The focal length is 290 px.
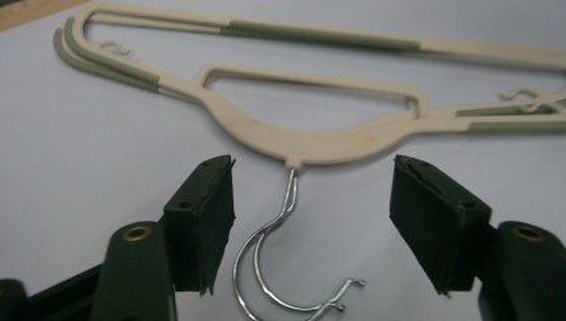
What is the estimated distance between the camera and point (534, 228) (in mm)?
68

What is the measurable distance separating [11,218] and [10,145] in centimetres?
5.4

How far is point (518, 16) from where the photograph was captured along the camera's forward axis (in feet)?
0.851

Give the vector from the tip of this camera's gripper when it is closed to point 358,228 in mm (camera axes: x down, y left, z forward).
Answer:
(27, -29, 35)

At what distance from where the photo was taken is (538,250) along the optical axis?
61 mm

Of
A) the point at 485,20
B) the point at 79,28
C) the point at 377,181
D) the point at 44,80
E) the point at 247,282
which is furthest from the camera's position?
the point at 485,20

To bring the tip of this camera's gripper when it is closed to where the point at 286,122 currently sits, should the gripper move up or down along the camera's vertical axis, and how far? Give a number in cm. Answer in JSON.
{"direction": "up", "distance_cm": 3.2}

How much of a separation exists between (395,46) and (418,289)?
181mm

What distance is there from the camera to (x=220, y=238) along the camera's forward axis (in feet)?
0.284

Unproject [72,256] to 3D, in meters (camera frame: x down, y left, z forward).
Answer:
(0.046, 0.102, 0.139)

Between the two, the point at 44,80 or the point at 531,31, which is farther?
the point at 531,31

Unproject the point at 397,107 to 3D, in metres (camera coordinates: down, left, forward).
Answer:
(-0.036, -0.077, 0.196)

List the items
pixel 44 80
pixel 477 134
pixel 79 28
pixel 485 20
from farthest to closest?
pixel 485 20
pixel 79 28
pixel 44 80
pixel 477 134

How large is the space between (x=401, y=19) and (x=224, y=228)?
25.2 centimetres

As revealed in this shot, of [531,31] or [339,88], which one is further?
[531,31]

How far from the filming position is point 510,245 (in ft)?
0.203

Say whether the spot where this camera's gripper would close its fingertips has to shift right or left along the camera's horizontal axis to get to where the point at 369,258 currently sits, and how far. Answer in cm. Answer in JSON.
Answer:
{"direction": "right", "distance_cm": 3.2}

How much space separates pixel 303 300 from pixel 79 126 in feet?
0.563

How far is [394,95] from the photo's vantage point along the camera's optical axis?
0.203 metres

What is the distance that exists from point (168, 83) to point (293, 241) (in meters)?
0.137

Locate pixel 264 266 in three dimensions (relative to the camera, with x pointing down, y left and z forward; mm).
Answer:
(50, 9, 137)

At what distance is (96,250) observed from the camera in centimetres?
14.0

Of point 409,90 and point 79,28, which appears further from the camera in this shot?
point 79,28

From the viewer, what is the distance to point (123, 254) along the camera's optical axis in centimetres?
6.0

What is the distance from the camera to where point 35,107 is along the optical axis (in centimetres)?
19.2

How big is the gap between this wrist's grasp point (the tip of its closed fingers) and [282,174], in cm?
5.3

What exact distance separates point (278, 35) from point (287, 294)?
19.3cm
